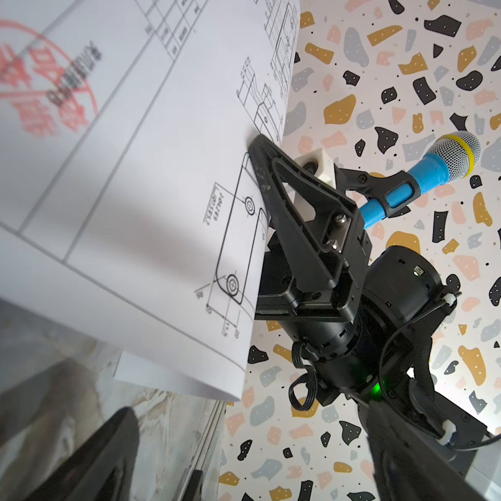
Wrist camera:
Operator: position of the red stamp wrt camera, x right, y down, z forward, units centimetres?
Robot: (-4.2, -3.3, 5.5)
